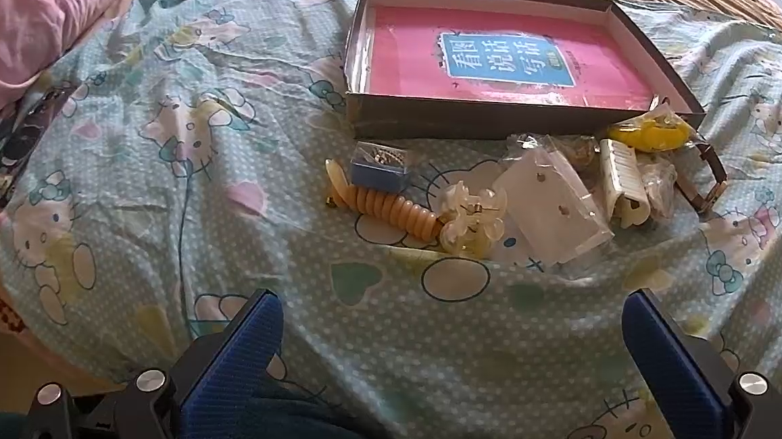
### Reading the picture like a line of English text, which of the pearly hair clip at 471,217 or the cream comb-like clip at 623,180 would you reach last?
the cream comb-like clip

### With left and right reversed by mistake, which of the pearly hair clip at 471,217 or the cream comb-like clip at 623,180 would be picked as 'the one on the left'?
the cream comb-like clip

### If air were blown at the shallow dark box at 518,126 from the outside inward toward the photo's middle, which way would the shallow dark box at 518,126 be pushed, right or left?
left

